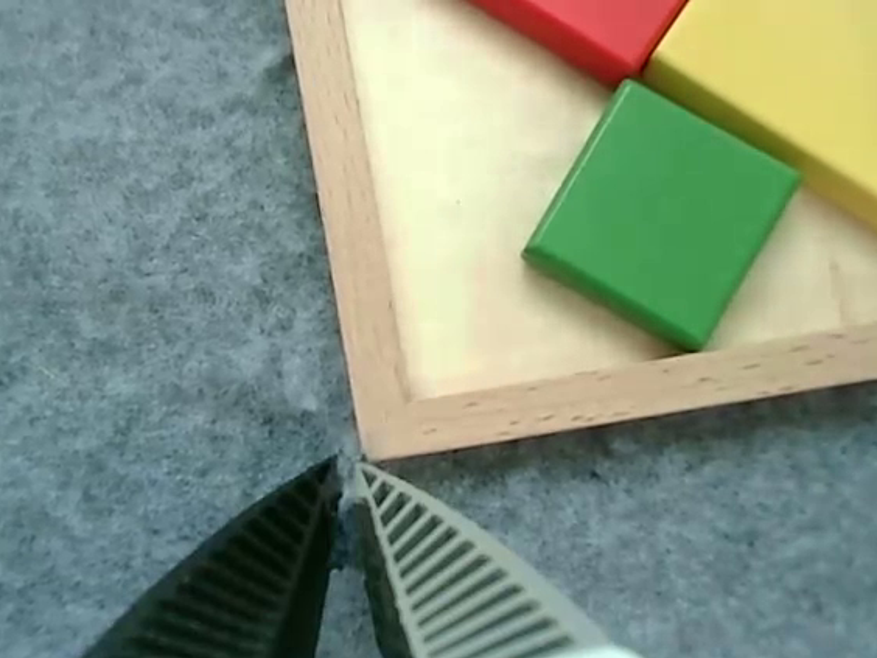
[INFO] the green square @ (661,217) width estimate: 33 mm
